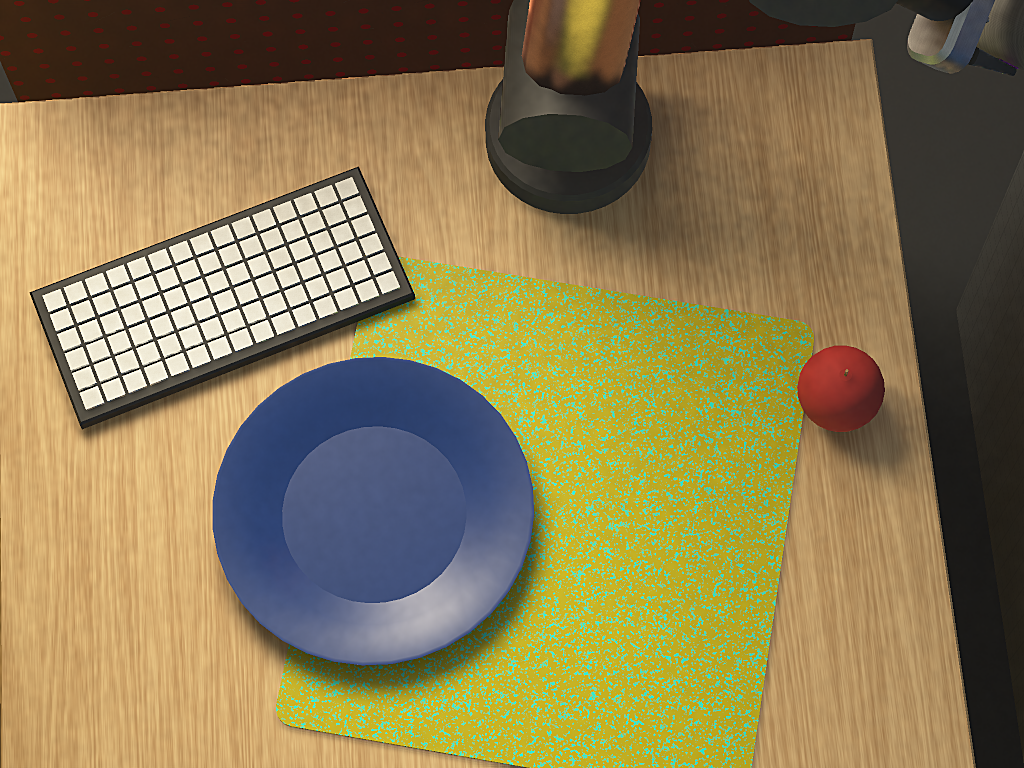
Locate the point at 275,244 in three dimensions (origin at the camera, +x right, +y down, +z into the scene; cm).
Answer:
(-20.2, -11.9, 212.8)

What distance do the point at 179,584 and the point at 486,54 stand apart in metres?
0.620

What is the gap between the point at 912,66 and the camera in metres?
2.999

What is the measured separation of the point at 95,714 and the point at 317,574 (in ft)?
0.690

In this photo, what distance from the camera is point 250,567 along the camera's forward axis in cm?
203.3

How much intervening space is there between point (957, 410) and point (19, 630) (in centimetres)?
123.3

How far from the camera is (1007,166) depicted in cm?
295.2

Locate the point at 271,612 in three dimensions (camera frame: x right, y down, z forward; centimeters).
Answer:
(-19.4, 18.5, 201.7)

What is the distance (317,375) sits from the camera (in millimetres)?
2084

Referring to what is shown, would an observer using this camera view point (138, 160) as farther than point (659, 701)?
Yes

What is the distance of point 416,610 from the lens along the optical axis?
2.025 meters

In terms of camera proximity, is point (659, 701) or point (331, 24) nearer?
point (659, 701)

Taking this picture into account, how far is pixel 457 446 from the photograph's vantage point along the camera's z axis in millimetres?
2074

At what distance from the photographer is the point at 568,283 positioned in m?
2.134

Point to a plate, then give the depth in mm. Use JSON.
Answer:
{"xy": [373, 511], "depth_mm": 2059}

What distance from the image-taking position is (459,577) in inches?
80.11

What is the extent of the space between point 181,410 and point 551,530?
0.328 metres

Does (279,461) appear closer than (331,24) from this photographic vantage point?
Yes
